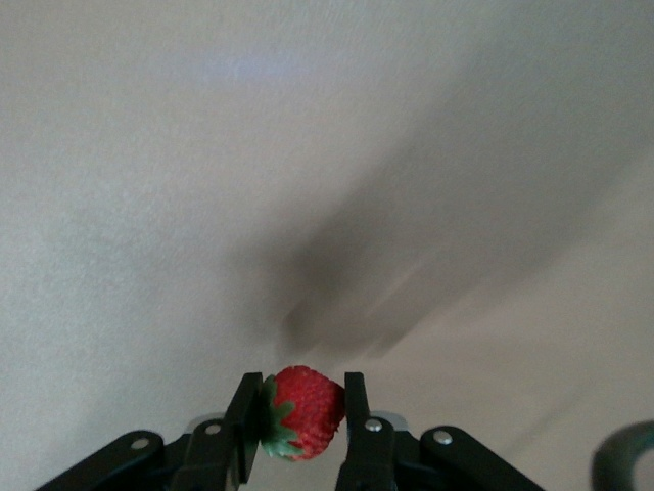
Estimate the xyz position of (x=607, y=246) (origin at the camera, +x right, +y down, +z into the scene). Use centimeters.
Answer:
(12.4, 0.0, 17.5)

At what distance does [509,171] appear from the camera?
16.0 centimetres

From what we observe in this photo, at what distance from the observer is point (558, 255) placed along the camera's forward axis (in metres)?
0.174

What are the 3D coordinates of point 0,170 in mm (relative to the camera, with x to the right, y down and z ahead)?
(-117, -27, 139)

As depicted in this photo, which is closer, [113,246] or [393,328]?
[113,246]

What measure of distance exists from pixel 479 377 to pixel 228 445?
13.3 centimetres

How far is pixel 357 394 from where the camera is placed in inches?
5.41

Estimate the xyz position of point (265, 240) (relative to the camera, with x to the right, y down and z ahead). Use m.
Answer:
(-0.026, -0.002, 0.159)

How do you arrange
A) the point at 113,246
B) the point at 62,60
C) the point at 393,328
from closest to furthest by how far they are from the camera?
1. the point at 62,60
2. the point at 113,246
3. the point at 393,328

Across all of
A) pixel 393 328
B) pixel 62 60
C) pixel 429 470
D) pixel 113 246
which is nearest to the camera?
pixel 429 470

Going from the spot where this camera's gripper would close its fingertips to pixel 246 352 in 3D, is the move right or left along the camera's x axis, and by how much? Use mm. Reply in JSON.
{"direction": "left", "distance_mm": 26}

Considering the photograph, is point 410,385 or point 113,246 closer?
point 113,246

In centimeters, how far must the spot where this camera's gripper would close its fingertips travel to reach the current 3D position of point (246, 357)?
3.1

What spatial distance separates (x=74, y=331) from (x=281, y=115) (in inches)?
4.83

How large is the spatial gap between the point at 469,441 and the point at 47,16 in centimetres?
18.3

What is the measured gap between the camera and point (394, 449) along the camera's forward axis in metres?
0.108

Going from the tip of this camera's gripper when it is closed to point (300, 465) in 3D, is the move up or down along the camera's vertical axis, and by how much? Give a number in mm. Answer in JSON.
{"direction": "down", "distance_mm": 52}

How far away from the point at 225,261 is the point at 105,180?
0.053 metres

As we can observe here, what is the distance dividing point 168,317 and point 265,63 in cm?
10.7

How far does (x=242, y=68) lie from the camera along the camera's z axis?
5.43 inches

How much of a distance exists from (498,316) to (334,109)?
0.118 meters

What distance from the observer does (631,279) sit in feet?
0.594

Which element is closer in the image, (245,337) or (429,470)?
(429,470)

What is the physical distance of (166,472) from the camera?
10.5 cm

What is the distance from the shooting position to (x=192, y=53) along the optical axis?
135 millimetres

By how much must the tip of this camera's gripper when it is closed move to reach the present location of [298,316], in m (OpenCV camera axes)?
(-0.003, -0.030, 0.008)

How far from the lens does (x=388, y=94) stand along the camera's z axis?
0.146m
